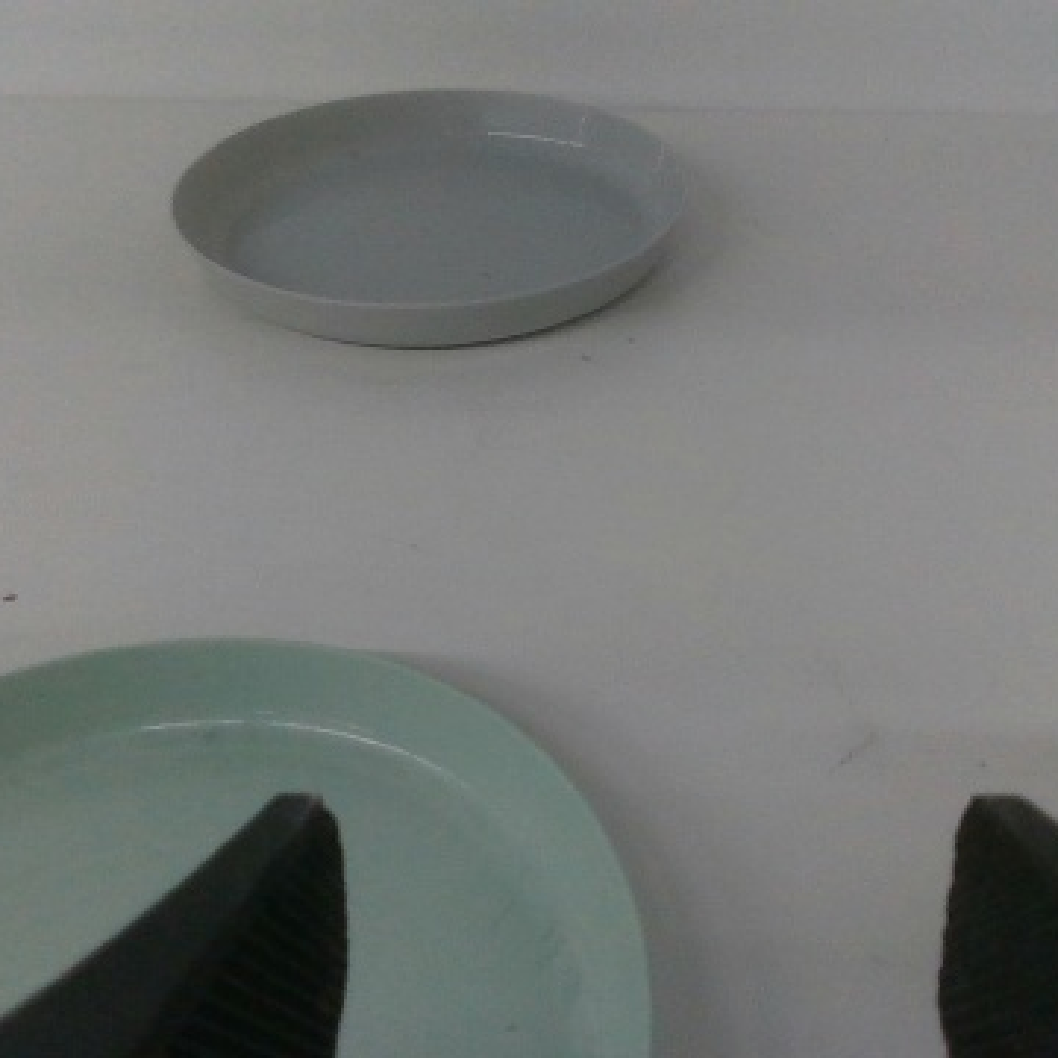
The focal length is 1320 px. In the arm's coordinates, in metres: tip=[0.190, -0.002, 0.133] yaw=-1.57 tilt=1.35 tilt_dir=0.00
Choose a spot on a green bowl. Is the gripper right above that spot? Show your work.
Green bowl: pixel (83, 853)
Where the gripper would land: below the picture
Offset right in the picture ≈ -0.111 m
Offset up in the picture ≈ 0.110 m
Picture right, in the arm's axes = (cos(yaw), sin(yaw)) = (cos(-1.57), sin(-1.57)) = (0.001, -1.000)
Picture up, in the arm's axes = (-sin(yaw), cos(yaw)) = (1.000, 0.001)
Move = offset right * picture right + offset up * picture up = -0.111 * (0.001, -1.000) + 0.110 * (1.000, 0.001) = (0.110, 0.111) m
New position = tip + move = (0.190, -0.002) + (0.110, 0.111) = (0.300, 0.109) m
Distance to move = sqrt(0.110^2 + 0.111^2) = 0.156 m
Lined up (within 0.02 m)? 0.156 >= 0.02, so no
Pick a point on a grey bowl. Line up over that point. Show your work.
Grey bowl: pixel (427, 216)
Where the gripper would land: below the picture
Offset right in the picture ≈ -0.068 m
Offset up in the picture ≈ 0.419 m
Picture right, in the arm's axes = (cos(yaw), sin(yaw)) = (cos(-1.57), sin(-1.57)) = (0.001, -1.000)
Picture up, in the arm's axes = (-sin(yaw), cos(yaw)) = (1.000, 0.001)
Move = offset right * picture right + offset up * picture up = -0.068 * (0.001, -1.000) + 0.419 * (1.000, 0.001) = (0.419, 0.068) m
New position = tip + move = (0.190, -0.002) + (0.419, 0.068) = (0.609, 0.066) m
Distance to move = sqrt(0.419^2 + 0.068^2) = 0.424 m
Lined up before moving (within 0.02 m)? 0.424 >= 0.02, so no
